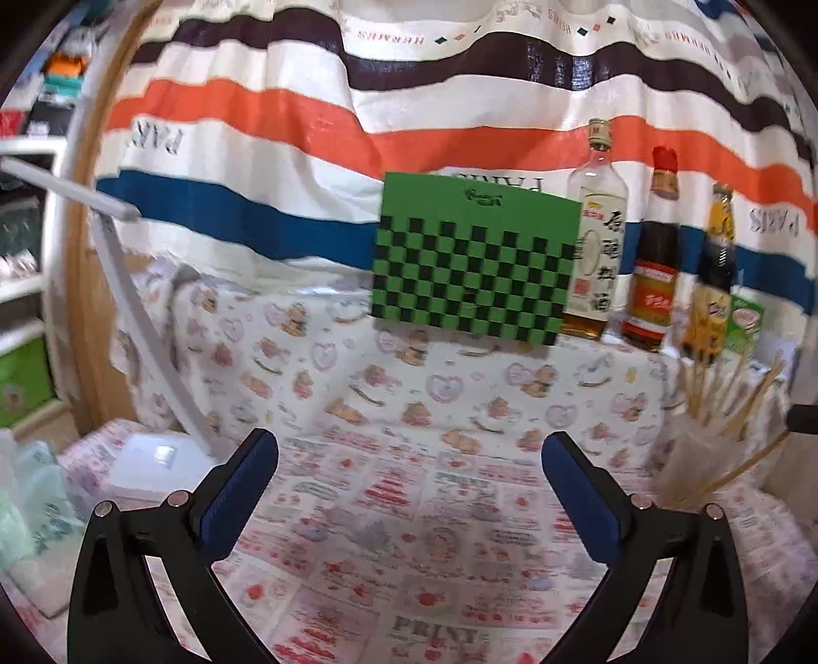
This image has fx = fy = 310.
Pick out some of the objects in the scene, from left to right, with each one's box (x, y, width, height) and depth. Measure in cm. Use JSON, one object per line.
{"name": "green checkered box", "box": [372, 173, 208, 172], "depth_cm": 24.9}
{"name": "clear glass bottle", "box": [561, 118, 67, 221], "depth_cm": 25.2}
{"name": "clear glass bottle", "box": [622, 146, 59, 206], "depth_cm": 28.1}

